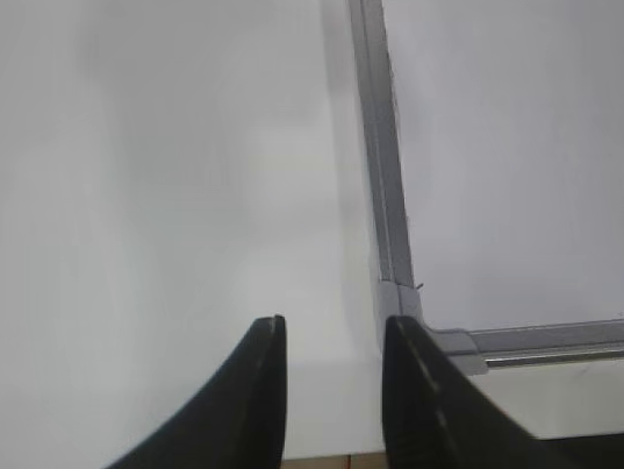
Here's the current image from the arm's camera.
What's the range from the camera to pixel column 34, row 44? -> about 0.347 m
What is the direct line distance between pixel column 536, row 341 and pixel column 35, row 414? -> about 0.288 m
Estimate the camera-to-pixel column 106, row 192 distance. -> about 0.340 m
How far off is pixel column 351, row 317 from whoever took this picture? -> about 0.327 m
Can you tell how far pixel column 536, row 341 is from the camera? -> about 0.317 m
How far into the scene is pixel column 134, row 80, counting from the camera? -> about 0.342 m
